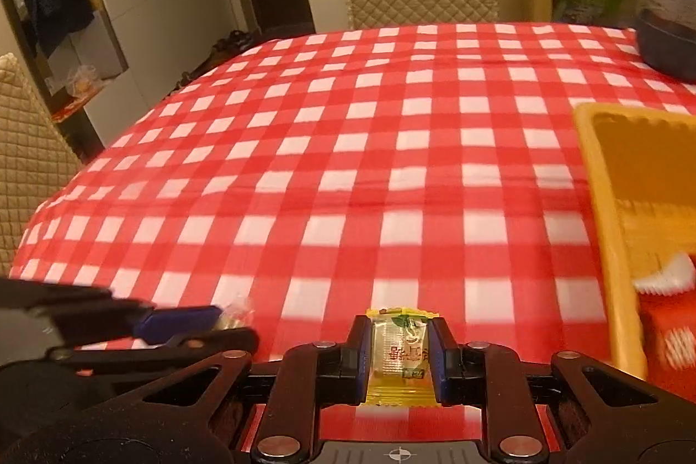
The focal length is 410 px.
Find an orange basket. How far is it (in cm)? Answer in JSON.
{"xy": [607, 199], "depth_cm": 18.5}
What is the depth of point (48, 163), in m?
0.704
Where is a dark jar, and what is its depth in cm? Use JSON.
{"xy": [681, 17], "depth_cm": 33.6}
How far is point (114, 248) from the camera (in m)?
0.300
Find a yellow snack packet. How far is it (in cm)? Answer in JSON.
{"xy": [398, 362], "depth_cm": 12.9}
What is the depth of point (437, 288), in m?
0.241
